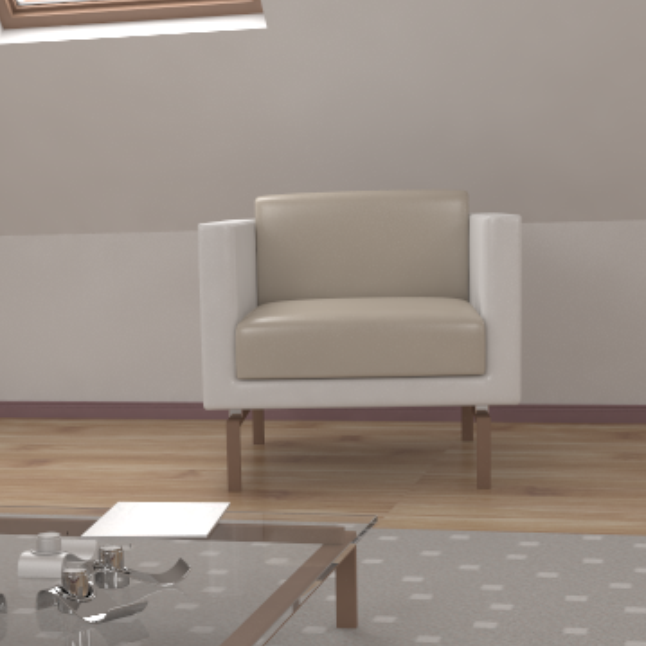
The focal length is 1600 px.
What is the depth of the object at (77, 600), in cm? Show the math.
Opposite edges: (36, 605), (148, 598)
Real size: about 13.7 cm
Apparent size = sqrt((148 - 36)^2 + (605 - 598)^2) = 112 px
Depth = focal length * real size / apparent size = 1600 * 13.7 / 112 = 195.7 cm
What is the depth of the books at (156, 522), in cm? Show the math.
Opposite edges: (82, 535), (229, 503)
Real size: about 23.9 cm
Apparent size = sqrt((229 - 82)^2 + (535 - 503)^2) = 150 px
Depth = focal length * real size / apparent size = 1600 * 23.9 / 150 = 254.9 cm
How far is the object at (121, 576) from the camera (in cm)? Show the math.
Opposite edges: (84, 568), (186, 561)
Real size: about 13.4 cm
Apparent size = sqrt((186 - 84)^2 + (568 - 561)^2) = 102 px
Depth = focal length * real size / apparent size = 1600 * 13.4 / 102 = 210.2 cm
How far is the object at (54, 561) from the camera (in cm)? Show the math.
Opposite edges: (19, 555), (93, 559)
Real size: about 10.3 cm
Apparent size = sqrt((93 - 19)^2 + (559 - 555)^2) = 74 px
Depth = focal length * real size / apparent size = 1600 * 10.3 / 74 = 222.7 cm
